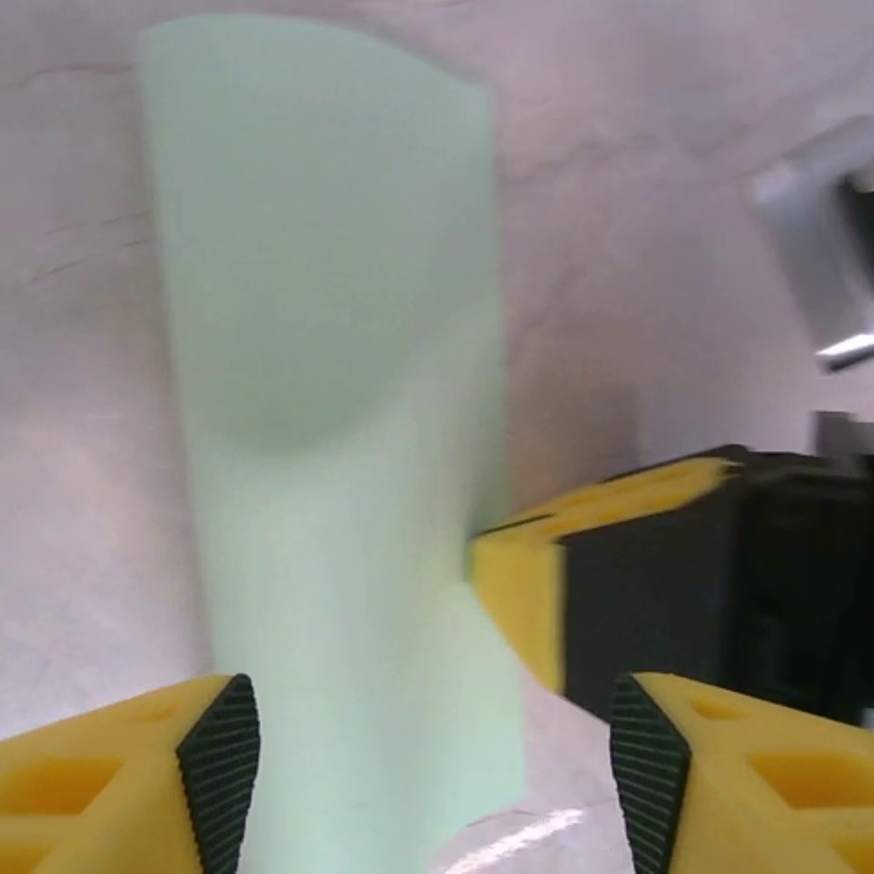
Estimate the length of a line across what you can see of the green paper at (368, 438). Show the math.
Actual size ≈ 7.7 cm
Edges: (190, 456), (504, 425)
Size in the image = √((504 - 190)² + (456 - 425)²) = 316 px
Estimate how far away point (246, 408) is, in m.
0.153
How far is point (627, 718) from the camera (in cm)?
8.7
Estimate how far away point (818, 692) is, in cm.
13.0
